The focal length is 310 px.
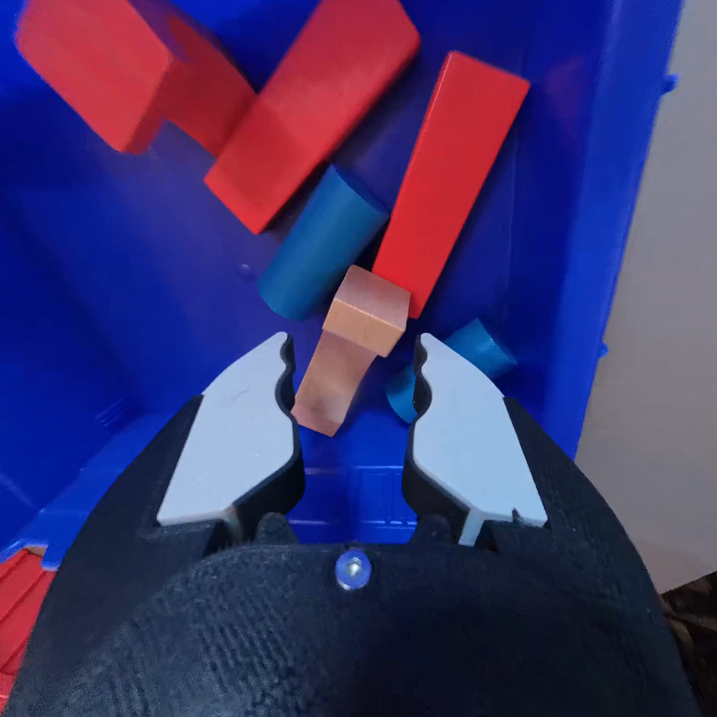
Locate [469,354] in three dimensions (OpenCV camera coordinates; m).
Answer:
(0.050, -0.002, 0.141)

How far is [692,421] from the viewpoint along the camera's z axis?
0.581ft

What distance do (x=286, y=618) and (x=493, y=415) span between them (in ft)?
0.219

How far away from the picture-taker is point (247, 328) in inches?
7.20

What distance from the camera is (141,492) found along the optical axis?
0.211 feet

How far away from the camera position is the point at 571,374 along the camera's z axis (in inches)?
4.57

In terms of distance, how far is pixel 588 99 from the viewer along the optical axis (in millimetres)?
79

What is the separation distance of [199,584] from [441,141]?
0.140 metres

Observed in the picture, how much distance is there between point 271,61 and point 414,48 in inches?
2.20

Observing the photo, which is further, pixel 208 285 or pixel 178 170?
pixel 208 285

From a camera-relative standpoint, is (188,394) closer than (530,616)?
No

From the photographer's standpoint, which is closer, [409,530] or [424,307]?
[409,530]

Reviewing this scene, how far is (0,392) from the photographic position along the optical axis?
16.4 centimetres

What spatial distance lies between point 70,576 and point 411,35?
0.161 m

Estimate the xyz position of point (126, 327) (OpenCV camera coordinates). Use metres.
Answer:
(-0.148, -0.020, 0.195)

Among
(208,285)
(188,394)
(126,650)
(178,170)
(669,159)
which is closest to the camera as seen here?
(126,650)

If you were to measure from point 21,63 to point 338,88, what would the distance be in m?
0.122

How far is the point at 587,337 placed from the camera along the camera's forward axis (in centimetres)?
10.8

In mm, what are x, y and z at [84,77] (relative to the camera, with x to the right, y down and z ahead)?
(-72, -74, 80)

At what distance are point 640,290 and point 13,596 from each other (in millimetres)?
597

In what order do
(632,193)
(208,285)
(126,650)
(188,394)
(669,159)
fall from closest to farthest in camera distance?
1. (126,650)
2. (632,193)
3. (669,159)
4. (208,285)
5. (188,394)

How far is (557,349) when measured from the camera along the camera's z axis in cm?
11.3

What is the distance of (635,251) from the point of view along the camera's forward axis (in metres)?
0.137
